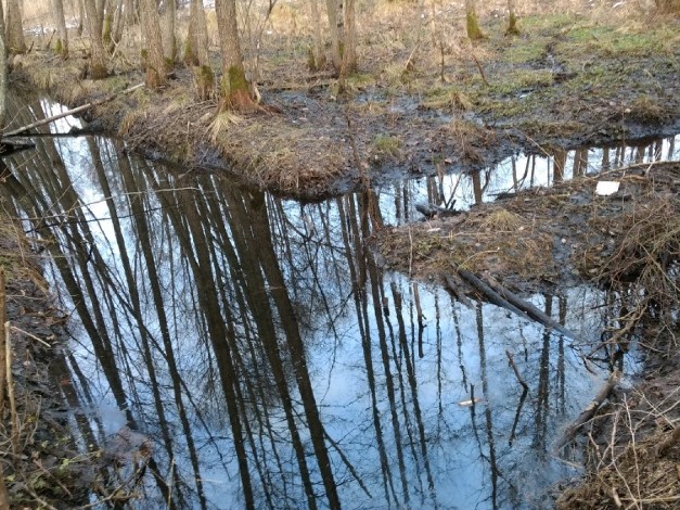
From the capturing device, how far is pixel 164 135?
43.4 ft

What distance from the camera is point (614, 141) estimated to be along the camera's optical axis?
10919 millimetres

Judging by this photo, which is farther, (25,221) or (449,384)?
(25,221)

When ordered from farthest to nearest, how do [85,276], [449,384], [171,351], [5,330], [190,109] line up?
[190,109] → [85,276] → [171,351] → [449,384] → [5,330]

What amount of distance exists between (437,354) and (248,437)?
6.48 feet

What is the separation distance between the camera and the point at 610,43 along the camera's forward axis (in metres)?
14.3

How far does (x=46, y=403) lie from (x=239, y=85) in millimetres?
7876

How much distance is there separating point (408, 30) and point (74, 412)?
14689mm

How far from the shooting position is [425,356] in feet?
21.1

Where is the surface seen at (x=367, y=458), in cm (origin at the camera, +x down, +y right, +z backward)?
(161, 22, -524)

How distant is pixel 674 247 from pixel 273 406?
4348 mm

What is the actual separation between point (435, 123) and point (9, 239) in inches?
276

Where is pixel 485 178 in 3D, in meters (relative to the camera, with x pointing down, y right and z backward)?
(-1.22, 2.32, -10.30)

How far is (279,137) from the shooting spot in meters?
11.4

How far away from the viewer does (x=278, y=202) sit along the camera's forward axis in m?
10.6

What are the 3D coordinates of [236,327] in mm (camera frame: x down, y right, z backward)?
(794, -1130, -7361)

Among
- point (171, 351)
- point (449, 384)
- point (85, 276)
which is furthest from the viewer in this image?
point (85, 276)

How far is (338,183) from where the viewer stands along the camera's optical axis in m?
10.5

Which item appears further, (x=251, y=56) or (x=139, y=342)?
(x=251, y=56)

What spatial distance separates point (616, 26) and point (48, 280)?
1389 centimetres

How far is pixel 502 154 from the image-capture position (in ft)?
35.8

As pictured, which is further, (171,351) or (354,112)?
(354,112)

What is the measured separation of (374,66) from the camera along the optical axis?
15.2m
